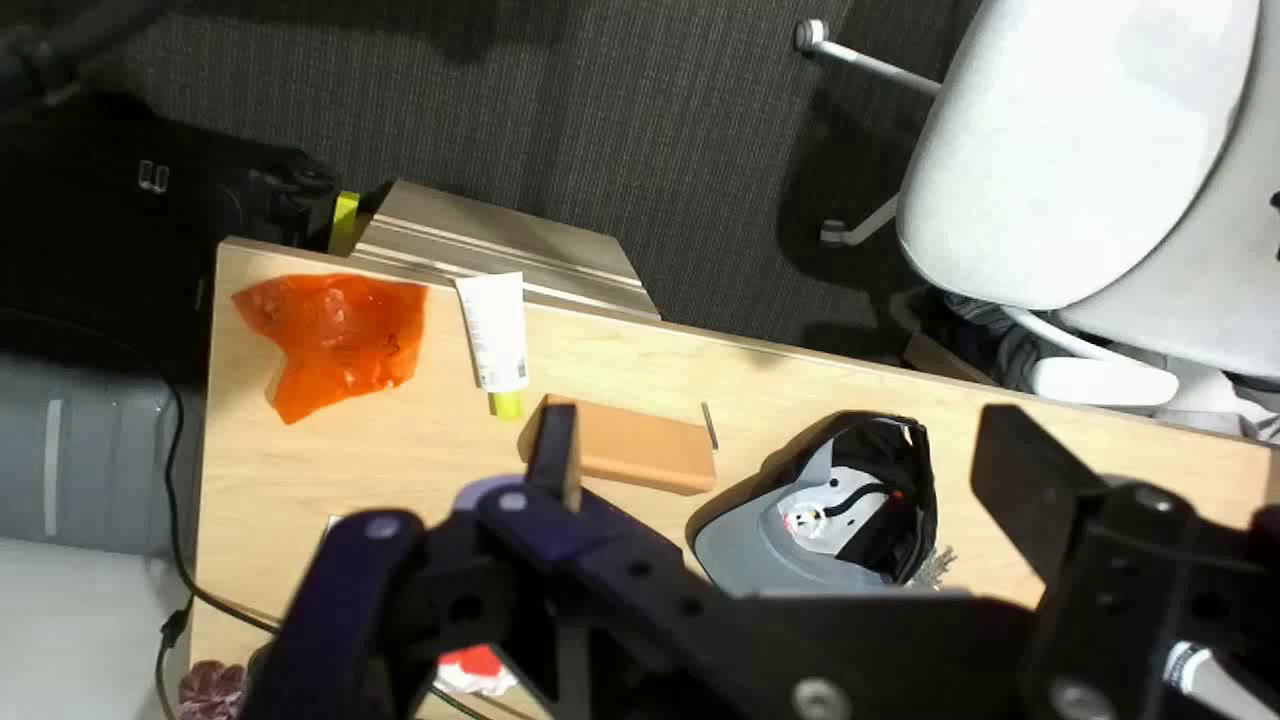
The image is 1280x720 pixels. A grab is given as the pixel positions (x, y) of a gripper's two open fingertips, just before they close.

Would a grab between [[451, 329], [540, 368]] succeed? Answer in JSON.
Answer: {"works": true}

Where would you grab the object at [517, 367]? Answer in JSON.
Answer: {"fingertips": [[460, 354], [536, 346]]}

